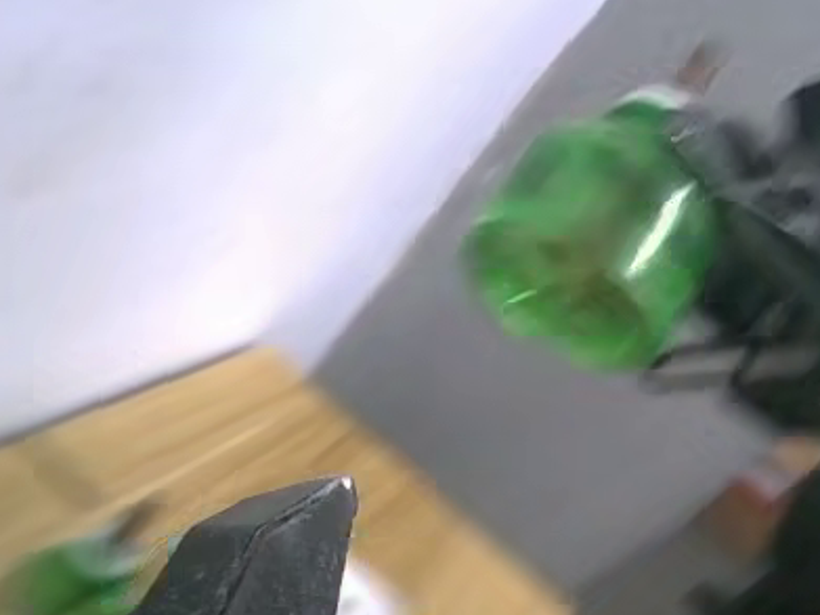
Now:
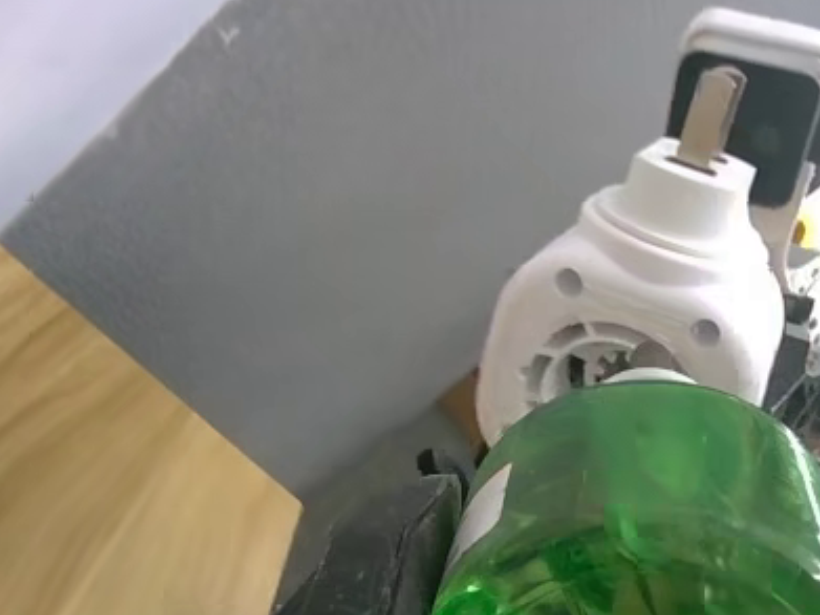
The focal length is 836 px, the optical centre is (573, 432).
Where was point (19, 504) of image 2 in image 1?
hidden
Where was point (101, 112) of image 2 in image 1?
[385, 255]
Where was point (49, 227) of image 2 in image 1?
[345, 362]
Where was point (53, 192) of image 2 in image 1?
[348, 331]
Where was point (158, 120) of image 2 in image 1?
[432, 257]
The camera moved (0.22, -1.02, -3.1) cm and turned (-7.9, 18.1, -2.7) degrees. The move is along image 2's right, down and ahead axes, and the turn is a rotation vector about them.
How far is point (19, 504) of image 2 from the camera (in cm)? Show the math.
Same point in image 1: hidden, so can't triangulate
Depth ≈ 38.8 cm
